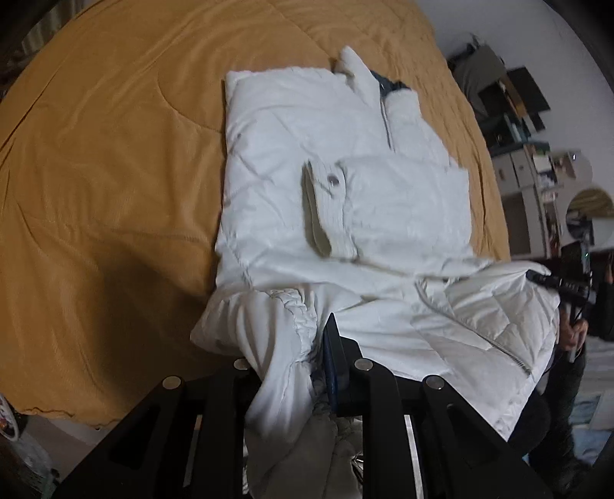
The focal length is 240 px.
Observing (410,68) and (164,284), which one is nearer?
(164,284)

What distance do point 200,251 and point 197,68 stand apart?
0.933 ft

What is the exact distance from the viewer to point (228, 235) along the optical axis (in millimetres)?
198

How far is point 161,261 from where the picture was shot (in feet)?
0.671

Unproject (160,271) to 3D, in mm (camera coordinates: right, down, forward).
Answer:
(-140, 14, 203)

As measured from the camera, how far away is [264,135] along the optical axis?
23.2 cm

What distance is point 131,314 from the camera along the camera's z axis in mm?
185

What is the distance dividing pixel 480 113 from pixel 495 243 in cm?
161.0

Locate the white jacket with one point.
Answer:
(307, 161)

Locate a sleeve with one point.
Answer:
[384,200]

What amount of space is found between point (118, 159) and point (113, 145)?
0.83 inches

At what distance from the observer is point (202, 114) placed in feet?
0.816

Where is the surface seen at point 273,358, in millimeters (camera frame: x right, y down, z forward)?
(-11, 38, 82)

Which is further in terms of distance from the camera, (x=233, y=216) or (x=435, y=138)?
(x=435, y=138)

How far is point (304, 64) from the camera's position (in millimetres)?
339

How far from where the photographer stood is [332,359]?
3.23 inches

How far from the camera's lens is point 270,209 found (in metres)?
0.218

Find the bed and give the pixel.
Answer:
(96,154)

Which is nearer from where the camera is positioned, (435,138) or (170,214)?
(170,214)

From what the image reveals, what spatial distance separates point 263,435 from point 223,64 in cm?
43.3
